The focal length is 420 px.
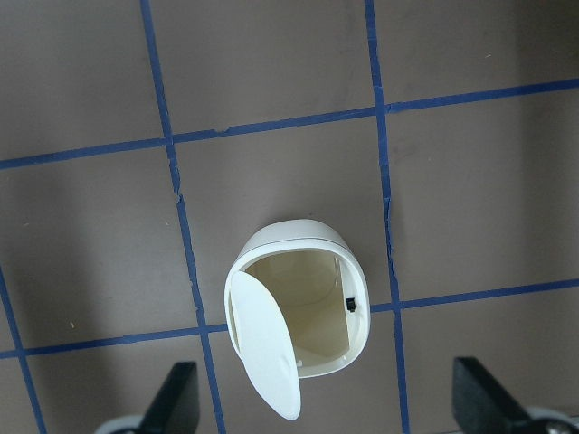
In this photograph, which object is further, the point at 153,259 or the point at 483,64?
the point at 153,259

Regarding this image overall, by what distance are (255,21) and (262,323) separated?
0.316 m

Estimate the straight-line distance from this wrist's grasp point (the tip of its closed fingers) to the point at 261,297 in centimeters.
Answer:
21.7

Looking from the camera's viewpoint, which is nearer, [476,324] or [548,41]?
[548,41]

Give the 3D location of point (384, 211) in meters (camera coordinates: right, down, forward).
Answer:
(0.107, -0.004, 0.498)

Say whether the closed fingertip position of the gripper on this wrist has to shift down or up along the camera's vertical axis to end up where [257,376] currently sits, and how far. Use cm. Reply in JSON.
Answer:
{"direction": "down", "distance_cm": 9.3}

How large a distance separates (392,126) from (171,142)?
0.253 meters

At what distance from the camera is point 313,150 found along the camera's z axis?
482mm

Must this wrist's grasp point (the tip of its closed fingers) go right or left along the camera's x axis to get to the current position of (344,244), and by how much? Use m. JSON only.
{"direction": "right", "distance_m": 0.041}

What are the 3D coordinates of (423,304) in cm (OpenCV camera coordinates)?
(16.1, 11.3, 52.3)

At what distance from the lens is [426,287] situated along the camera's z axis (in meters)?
0.518

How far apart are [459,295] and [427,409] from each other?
0.163 meters

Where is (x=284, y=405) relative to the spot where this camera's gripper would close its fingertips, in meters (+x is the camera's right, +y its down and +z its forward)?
(-0.020, 0.114, 0.219)

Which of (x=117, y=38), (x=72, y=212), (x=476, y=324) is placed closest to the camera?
(x=117, y=38)

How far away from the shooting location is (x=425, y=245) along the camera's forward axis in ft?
1.663

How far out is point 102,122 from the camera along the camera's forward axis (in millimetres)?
472

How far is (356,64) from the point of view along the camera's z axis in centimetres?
46.2

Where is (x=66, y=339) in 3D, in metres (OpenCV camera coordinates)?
(-0.290, 0.159, 0.530)

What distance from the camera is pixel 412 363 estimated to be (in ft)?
1.766

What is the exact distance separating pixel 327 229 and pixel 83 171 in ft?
0.950

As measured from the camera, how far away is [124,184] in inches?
19.20

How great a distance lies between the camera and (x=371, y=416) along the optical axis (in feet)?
1.814

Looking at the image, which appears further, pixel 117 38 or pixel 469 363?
pixel 117 38

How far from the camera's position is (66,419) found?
0.554 meters

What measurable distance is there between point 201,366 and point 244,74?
0.365 m

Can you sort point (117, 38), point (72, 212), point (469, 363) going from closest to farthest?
point (469, 363) → point (117, 38) → point (72, 212)
